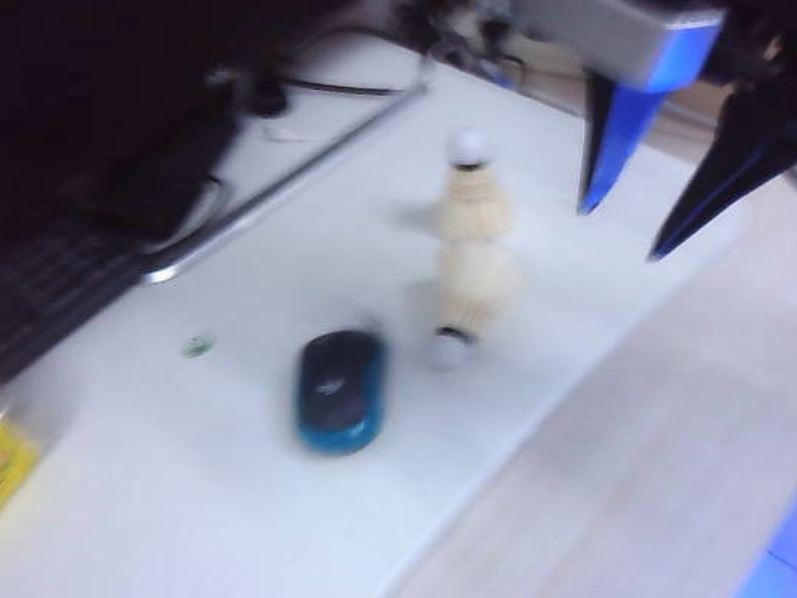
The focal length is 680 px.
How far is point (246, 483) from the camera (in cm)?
42.9
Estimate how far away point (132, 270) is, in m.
0.519
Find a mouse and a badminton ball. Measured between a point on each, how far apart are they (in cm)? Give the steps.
Mouse: at (339, 400), depth ≈ 41.9 cm
Badminton ball: at (472, 209), depth ≈ 51.4 cm
Offset in the image plane ≈ 16.3 cm
Depth offset = 51.4 − 41.9 = 9.5 cm
Total distance = √(offset in the image plane² + depth offset²) = √(16.3² + 9.5²) = 18.9 cm
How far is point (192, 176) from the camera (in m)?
0.572
